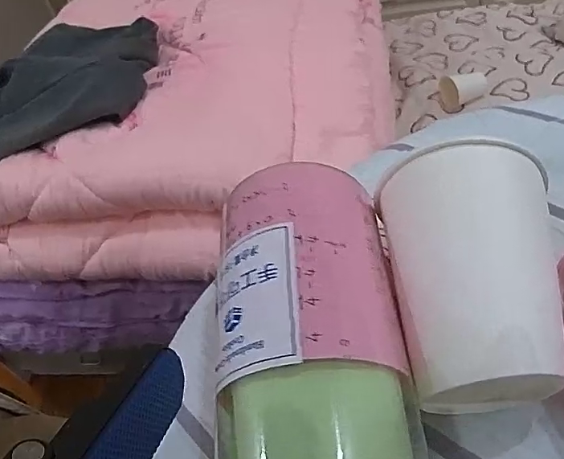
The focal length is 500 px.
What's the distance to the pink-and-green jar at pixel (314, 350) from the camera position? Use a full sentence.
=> The pink-and-green jar at pixel (314, 350) is at a depth of 139 millimeters.
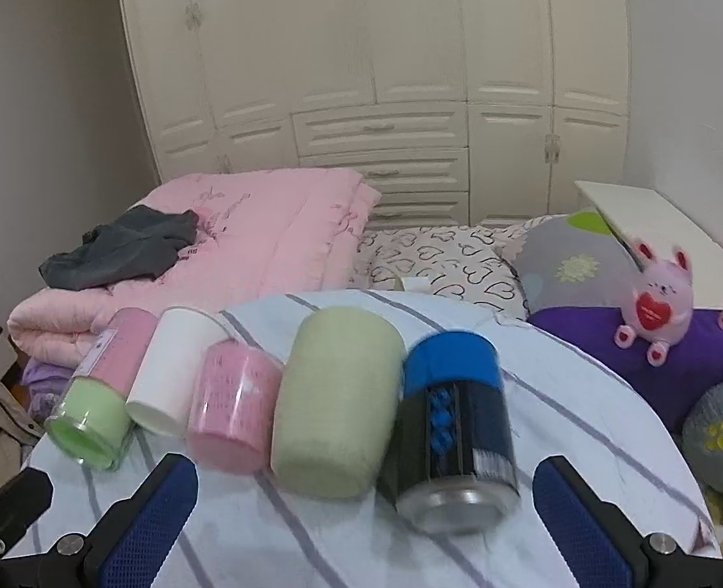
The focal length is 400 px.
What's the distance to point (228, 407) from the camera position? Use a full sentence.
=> Point (228, 407) is at a depth of 228 millimeters.
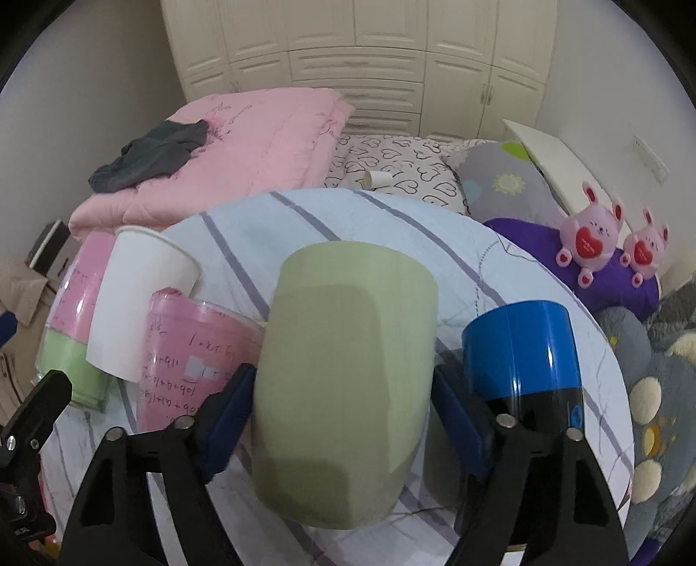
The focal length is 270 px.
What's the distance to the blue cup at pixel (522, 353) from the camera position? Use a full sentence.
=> The blue cup at pixel (522, 353) is at a depth of 91 millimeters.
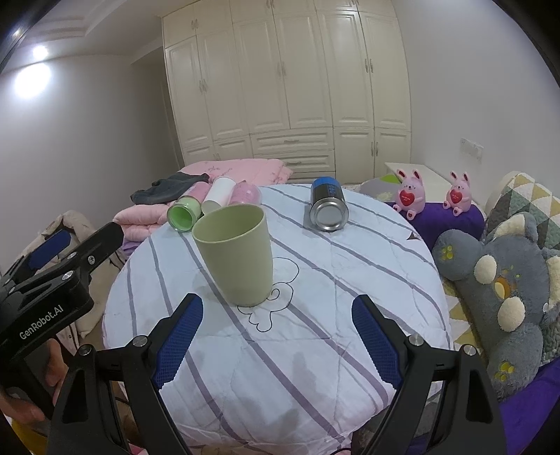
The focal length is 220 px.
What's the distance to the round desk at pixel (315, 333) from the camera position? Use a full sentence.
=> The round desk at pixel (315, 333) is at a depth of 202 millimeters.
